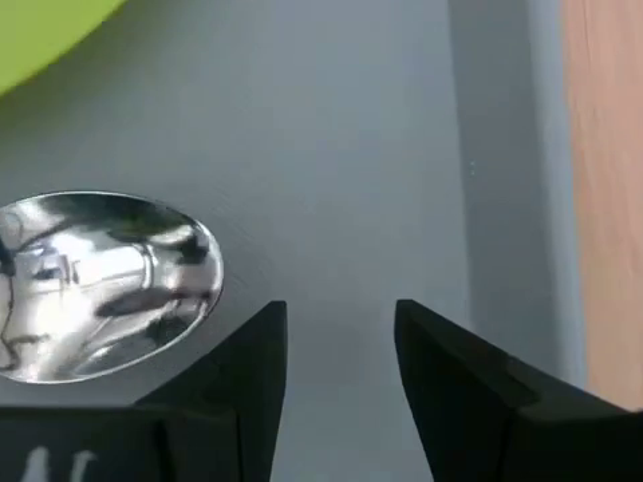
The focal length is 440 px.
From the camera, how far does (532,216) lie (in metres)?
0.144

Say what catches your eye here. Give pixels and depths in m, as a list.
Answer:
- spoon (86,284): 0.096 m

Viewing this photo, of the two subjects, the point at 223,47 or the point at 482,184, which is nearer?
the point at 223,47

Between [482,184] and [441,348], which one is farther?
[482,184]

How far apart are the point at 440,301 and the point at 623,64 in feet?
0.376

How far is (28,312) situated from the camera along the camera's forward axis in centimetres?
9.3

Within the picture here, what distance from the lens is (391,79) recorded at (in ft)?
0.434

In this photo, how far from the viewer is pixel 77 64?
0.102 meters

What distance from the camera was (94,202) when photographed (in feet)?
0.322

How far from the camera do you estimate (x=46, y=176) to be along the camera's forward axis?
10.0 centimetres

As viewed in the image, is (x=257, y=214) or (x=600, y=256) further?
(x=600, y=256)

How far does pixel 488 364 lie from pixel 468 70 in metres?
0.103

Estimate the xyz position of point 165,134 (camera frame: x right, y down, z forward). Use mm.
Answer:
(-40, -27, 109)

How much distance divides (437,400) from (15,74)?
10.4 centimetres

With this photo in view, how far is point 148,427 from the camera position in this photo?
1.33 inches

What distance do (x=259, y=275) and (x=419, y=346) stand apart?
0.159 ft

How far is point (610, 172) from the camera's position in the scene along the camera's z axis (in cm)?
16.1

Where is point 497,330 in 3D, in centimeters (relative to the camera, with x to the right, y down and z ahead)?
(5.5, 2.8, 13.9)
